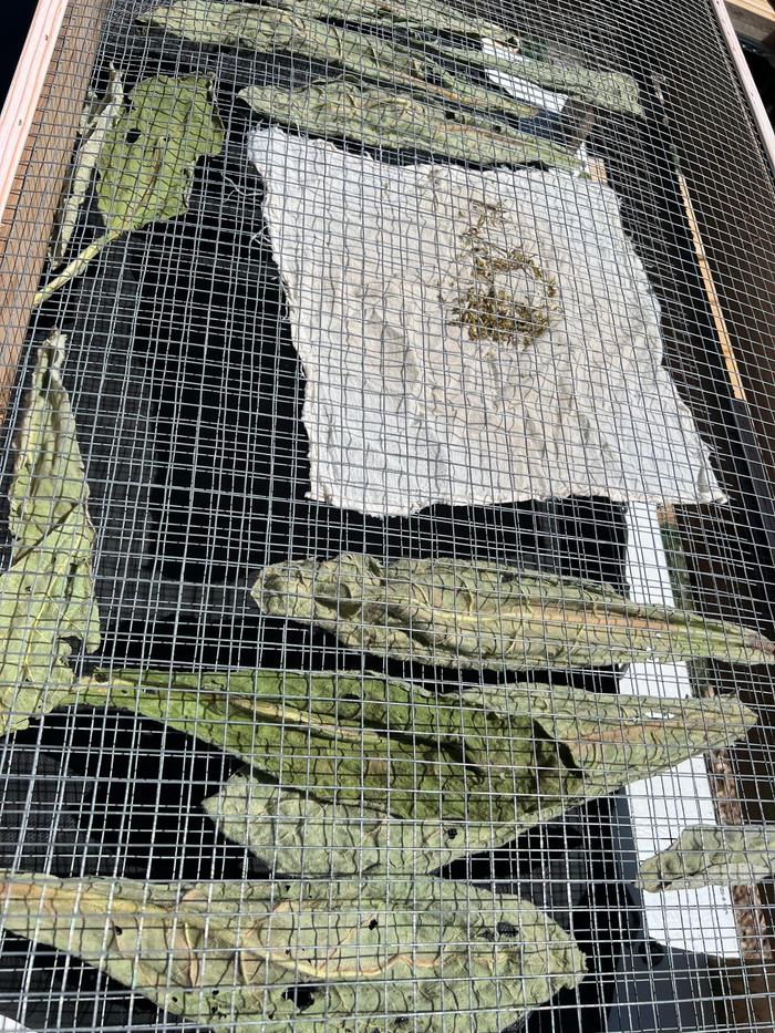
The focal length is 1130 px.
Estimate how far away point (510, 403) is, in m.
0.666
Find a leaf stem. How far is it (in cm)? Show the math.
Location: (76, 266)
Edge pixels: (32, 306), (122, 229)
Size in the image = sqrt((122 - 32)^2 + (306 - 229)^2) = 118 px
Real size ≈ 6.7 cm
Distance = focal length * real size / size in the image = 1130 * 6.7 / 118 = 64.2 cm
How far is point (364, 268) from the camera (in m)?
0.668
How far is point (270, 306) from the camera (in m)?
0.683
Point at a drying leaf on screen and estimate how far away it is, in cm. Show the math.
Location: (431, 736)
Edge pixels: (82, 698), (741, 736)
Size in the image = sqrt((741 - 82)^2 + (736 - 698)^2) = 660 px
Real size ≈ 33.5 cm
Distance = focal length * real size / size in the image = 1130 * 33.5 / 660 = 57.4 cm
